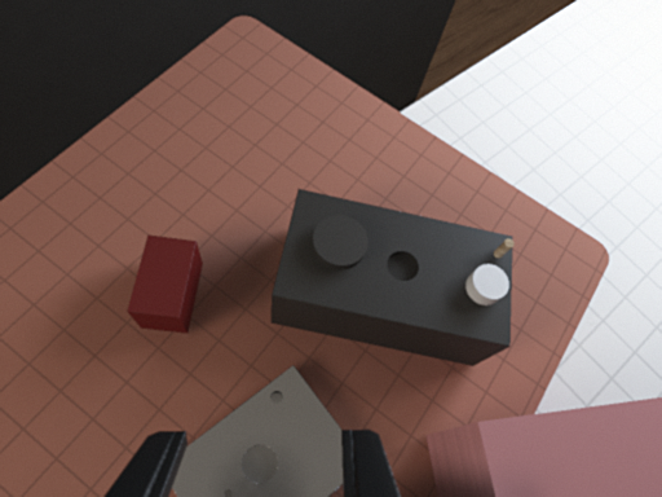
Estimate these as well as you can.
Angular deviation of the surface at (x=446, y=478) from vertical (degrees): 0 degrees
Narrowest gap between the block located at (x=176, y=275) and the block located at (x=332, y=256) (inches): 2 inches
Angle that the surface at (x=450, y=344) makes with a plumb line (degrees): 0 degrees
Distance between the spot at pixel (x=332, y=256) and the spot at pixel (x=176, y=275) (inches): 4 inches
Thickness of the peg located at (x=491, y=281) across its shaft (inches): 1 inch
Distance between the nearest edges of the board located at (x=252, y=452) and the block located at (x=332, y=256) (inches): 1 inch
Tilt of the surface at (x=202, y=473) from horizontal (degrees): 0 degrees
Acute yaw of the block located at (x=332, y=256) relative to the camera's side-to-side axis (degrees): 10 degrees
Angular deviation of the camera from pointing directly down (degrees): 26 degrees
